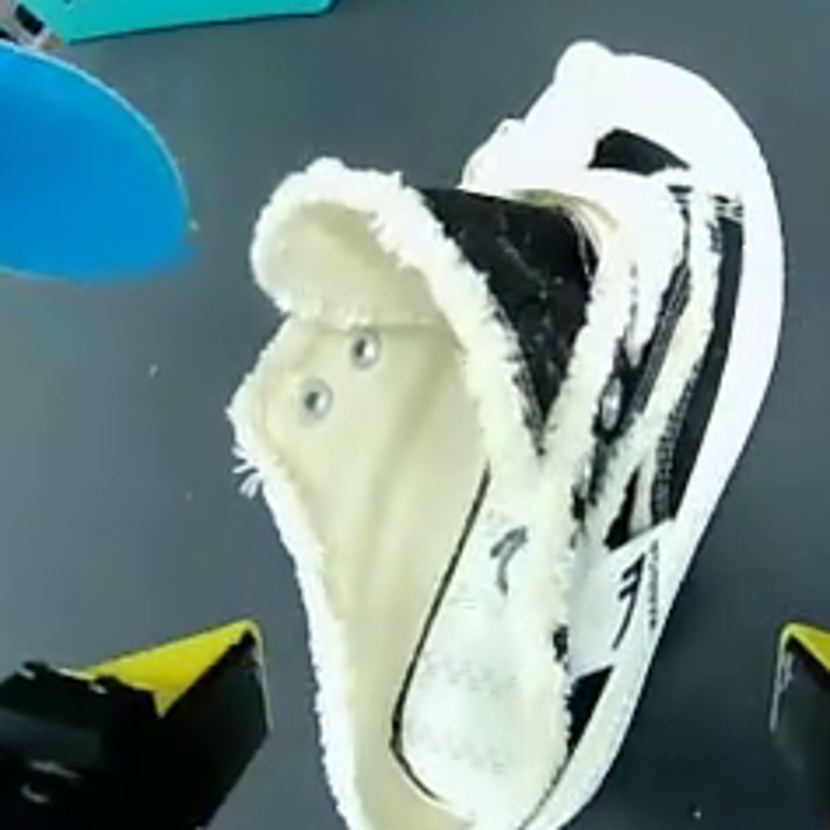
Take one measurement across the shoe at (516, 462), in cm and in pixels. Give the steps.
Physical span ≈ 13.5 cm
Edges: (233, 426), (723, 489)
Span in pixels = √((723 - 233)² + (489 - 426)²) = 494 px
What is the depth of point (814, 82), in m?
0.262
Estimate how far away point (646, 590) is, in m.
0.179
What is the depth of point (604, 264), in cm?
16.8
